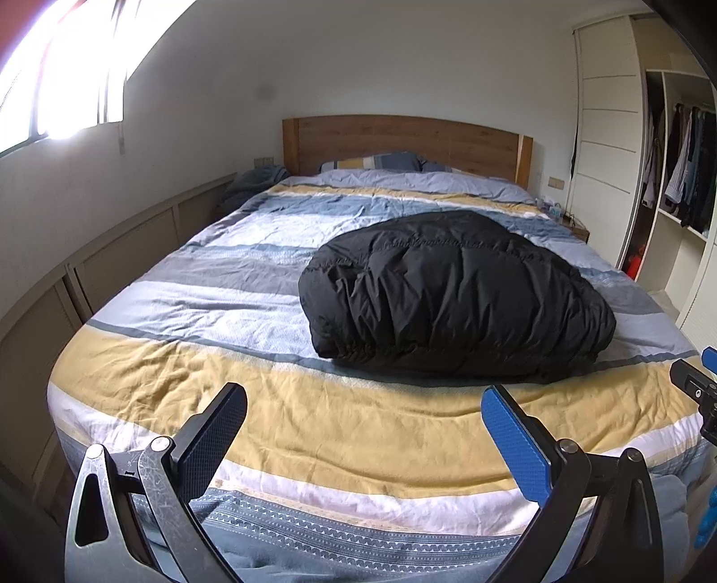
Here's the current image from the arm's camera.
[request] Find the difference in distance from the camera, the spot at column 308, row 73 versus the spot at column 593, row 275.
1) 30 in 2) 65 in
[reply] 1
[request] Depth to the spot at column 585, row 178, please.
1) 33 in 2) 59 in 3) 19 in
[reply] 2
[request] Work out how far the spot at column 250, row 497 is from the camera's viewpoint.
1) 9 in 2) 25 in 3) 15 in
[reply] 1
